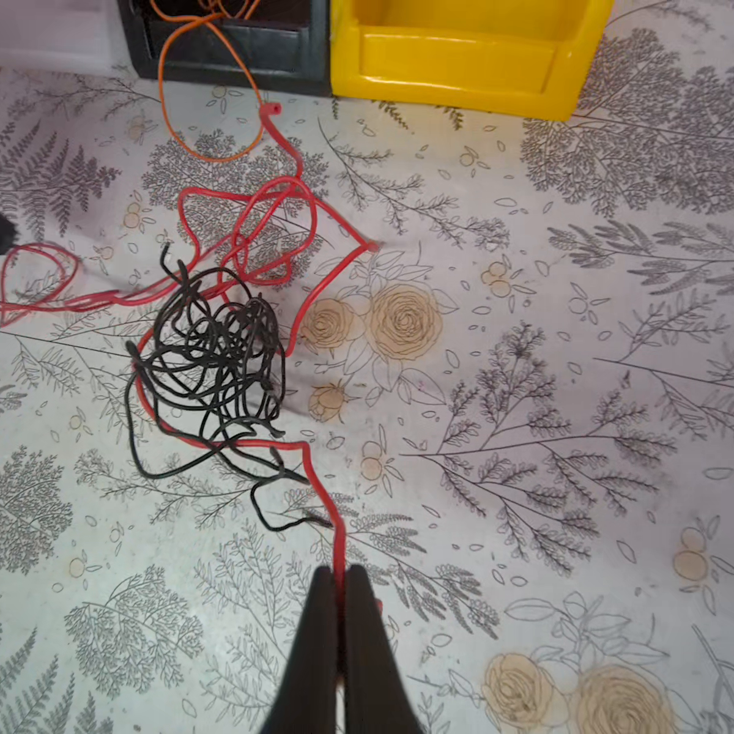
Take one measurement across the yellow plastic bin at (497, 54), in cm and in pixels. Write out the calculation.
True span ≈ 12.0 cm
Edge pixels: (331, 59), (591, 59)
Apparent span = 591 − 331 = 260 px
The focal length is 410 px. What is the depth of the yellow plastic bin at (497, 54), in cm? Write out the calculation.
Distance = focal length × true span ÷ apparent span = 410 × 12.0 ÷ 260 = 18.9 cm
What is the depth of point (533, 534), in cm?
18.6
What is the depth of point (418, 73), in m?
0.203
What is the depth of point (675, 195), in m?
0.206
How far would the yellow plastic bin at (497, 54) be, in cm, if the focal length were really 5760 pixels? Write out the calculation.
Distance = focal length × true span ÷ apparent span = 5760 × 12.0 ÷ 260 = 265.8 cm
